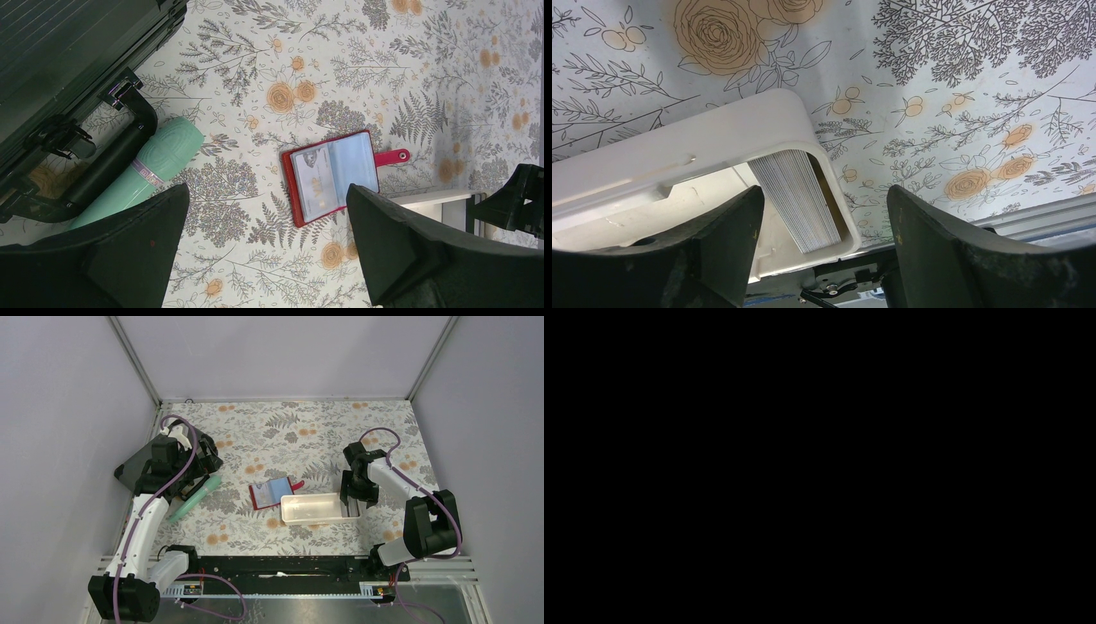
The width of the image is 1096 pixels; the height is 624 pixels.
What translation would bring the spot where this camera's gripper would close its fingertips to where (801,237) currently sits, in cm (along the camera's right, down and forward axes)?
(-1.4, 2.9, 1.2)

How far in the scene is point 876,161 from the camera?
8.12 inches

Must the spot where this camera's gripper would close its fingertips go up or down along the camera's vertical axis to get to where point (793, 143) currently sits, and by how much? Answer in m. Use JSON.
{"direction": "up", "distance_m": 0.023}

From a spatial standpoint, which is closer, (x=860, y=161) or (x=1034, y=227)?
(x=860, y=161)

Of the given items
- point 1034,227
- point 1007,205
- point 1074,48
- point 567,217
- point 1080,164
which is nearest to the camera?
point 567,217

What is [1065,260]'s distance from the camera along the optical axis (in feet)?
0.14

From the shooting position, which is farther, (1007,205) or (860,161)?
(1007,205)

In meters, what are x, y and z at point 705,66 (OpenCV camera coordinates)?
(-0.063, -0.047, 0.144)

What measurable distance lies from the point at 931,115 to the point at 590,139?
0.21m

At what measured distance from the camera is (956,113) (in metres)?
0.19

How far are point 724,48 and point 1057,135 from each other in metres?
0.24

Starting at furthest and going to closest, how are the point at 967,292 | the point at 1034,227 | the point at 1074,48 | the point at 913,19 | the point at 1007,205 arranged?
the point at 1034,227
the point at 1007,205
the point at 1074,48
the point at 913,19
the point at 967,292

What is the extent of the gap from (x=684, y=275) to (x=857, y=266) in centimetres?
25.4

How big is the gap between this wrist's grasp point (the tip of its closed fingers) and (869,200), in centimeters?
9.7

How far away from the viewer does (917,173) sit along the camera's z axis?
0.22m

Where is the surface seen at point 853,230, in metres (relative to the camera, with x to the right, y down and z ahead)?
(0.015, 0.042, 0.158)

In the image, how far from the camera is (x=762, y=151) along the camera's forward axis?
0.11 m

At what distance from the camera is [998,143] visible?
0.21m

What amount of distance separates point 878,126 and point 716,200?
5.16 inches

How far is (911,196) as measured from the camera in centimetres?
12.0

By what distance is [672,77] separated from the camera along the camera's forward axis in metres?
0.15

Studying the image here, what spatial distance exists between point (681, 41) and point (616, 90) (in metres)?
0.05

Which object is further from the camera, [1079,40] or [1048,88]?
[1048,88]

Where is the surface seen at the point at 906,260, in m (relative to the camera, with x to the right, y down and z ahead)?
(0.034, 0.044, 0.117)

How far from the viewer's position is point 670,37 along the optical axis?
0.13 m

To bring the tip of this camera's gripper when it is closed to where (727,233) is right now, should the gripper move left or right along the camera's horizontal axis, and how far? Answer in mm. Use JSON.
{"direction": "left", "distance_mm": 34}

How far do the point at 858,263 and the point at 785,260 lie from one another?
0.14 m
